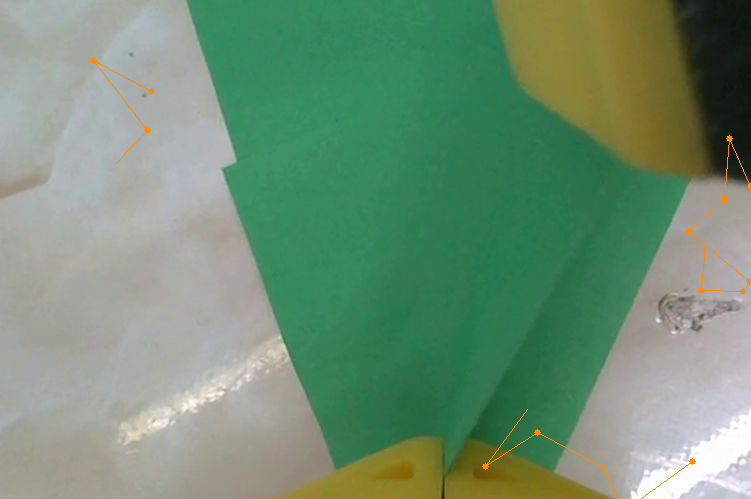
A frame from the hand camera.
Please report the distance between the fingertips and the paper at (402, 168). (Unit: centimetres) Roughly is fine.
5 centimeters
